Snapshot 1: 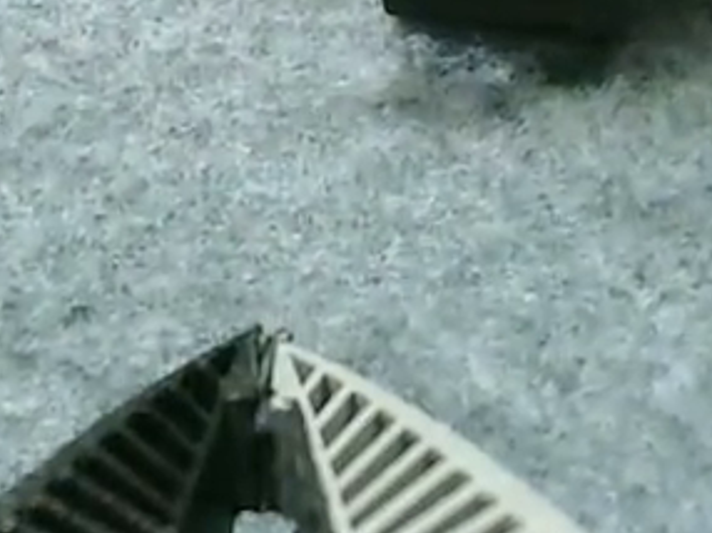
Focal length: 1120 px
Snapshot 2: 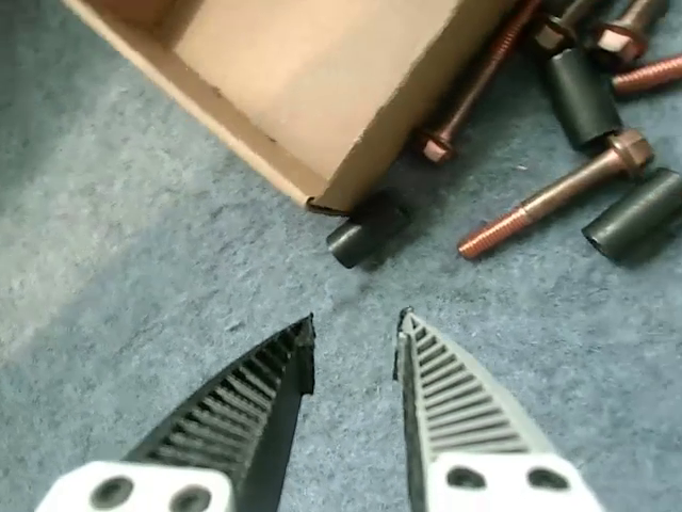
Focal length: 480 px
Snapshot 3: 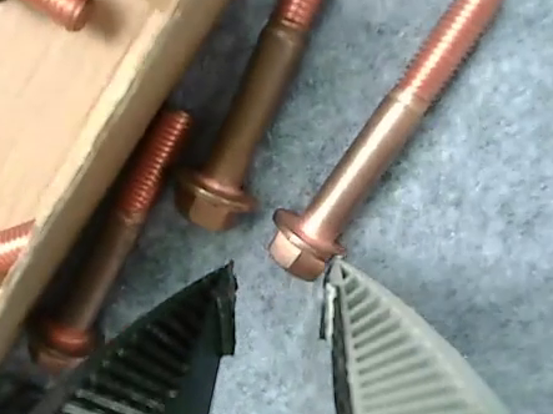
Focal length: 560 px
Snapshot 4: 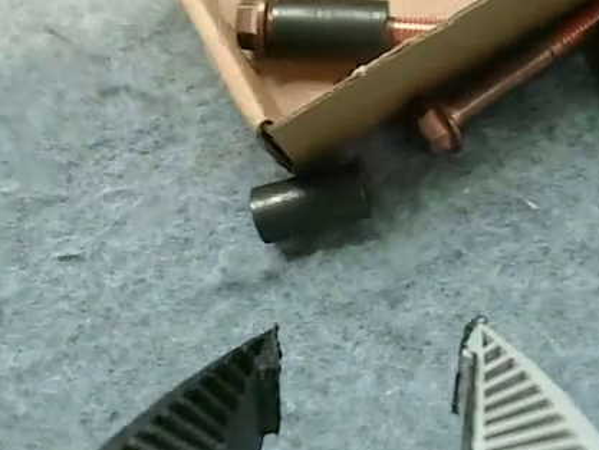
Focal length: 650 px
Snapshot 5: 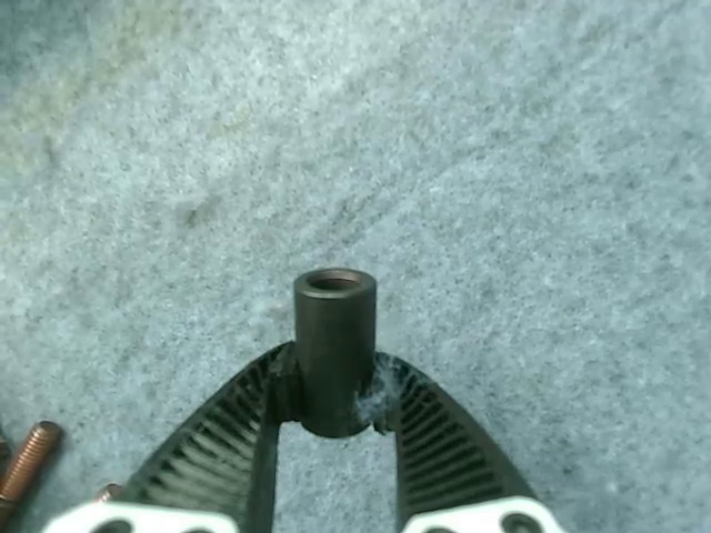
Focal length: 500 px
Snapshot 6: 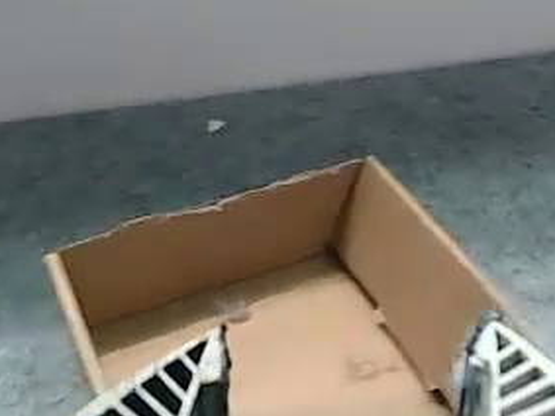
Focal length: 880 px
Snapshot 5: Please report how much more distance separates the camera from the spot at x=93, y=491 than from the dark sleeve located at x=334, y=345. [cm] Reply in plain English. The extra depth of the spot at x=93, y=491 over the dark sleeve located at x=334, y=345 is 7.0 cm.
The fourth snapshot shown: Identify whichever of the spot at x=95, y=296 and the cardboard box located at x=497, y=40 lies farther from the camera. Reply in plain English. Depth comparison of the spot at x=95, y=296 and the cardboard box located at x=497, y=40: the farther is the spot at x=95, y=296.
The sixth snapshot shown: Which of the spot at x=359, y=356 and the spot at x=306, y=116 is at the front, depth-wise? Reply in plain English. Checking the spot at x=359, y=356 against the spot at x=306, y=116, the one with less depth is the spot at x=359, y=356.
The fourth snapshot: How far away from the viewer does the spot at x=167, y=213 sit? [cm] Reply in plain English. The spot at x=167, y=213 has a depth from the camera of 21.5 cm.
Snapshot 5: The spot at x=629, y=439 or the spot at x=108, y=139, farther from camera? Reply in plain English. Between the spot at x=629, y=439 and the spot at x=108, y=139, the greater distance from the camera belongs to the spot at x=108, y=139.
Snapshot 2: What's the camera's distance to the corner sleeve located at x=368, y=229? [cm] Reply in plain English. The estimated depth of the corner sleeve located at x=368, y=229 from the camera is 20.0 cm.
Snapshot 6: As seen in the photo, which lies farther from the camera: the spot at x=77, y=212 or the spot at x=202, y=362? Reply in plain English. When the spot at x=77, y=212 and the spot at x=202, y=362 are compared by camera distance, the farther is the spot at x=77, y=212.
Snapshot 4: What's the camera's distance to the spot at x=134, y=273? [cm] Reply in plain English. The camera is separated from the spot at x=134, y=273 by 21.4 cm.
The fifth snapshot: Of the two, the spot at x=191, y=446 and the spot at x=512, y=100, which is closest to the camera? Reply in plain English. Between the spot at x=191, y=446 and the spot at x=512, y=100, the lens is nearest to the spot at x=191, y=446.
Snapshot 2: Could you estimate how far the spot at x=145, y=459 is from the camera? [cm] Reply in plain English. The estimated depth of the spot at x=145, y=459 from the camera is 8.1 cm.
